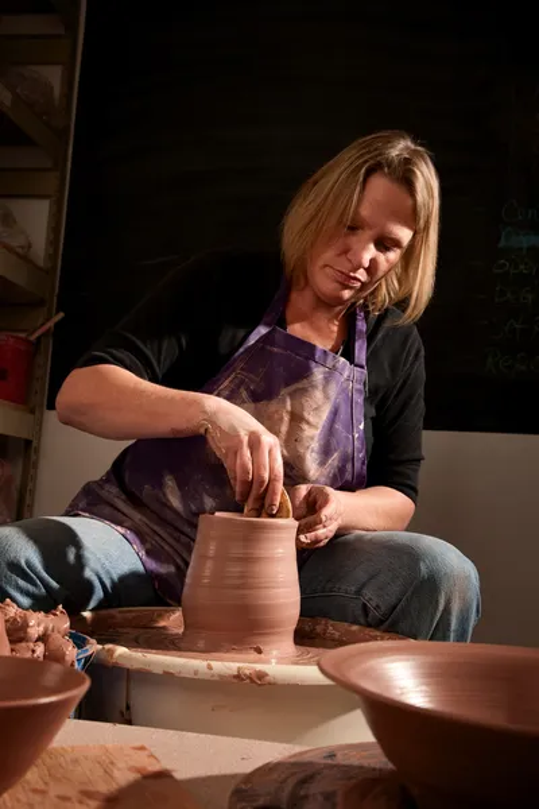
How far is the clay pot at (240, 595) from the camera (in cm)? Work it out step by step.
Opposite edges: (239, 514), (239, 654)
True size ≈ 20.4 cm
Apparent size = 654 - 514 = 140 px
Focal length ≈ 850 px
Distance from the camera = focal length * true size / apparent size = 850 * 20.4 / 140 = 123.9 cm
